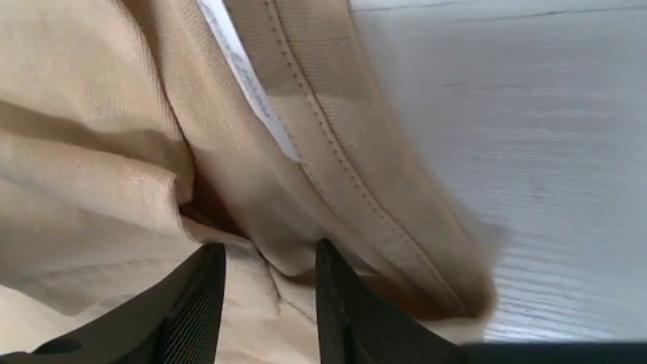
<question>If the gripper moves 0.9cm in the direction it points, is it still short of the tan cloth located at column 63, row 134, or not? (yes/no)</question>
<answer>Yes</answer>
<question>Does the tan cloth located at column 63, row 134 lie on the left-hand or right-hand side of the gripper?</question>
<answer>Left</answer>
